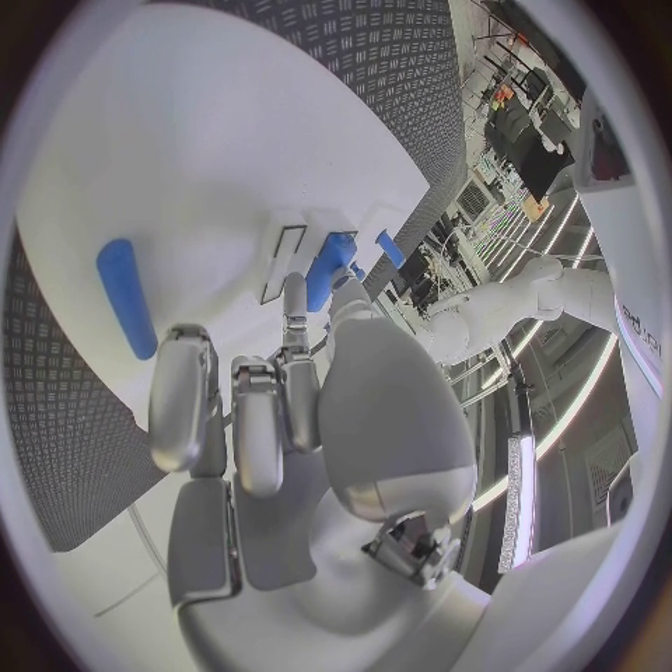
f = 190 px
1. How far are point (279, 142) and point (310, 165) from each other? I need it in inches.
Estimated: 1.0 in.
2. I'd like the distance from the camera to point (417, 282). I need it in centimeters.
180.7 cm or so.
